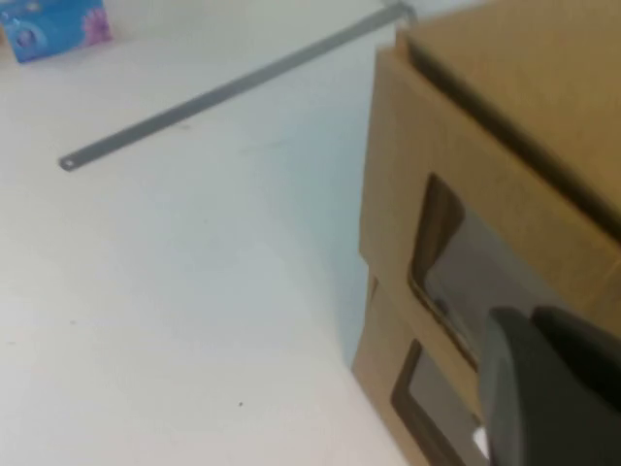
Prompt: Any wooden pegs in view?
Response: no

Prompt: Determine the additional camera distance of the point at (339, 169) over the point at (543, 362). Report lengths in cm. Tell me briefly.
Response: Around 56.4 centimetres deeper.

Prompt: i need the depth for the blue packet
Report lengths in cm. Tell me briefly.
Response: The depth is 79.0 centimetres.

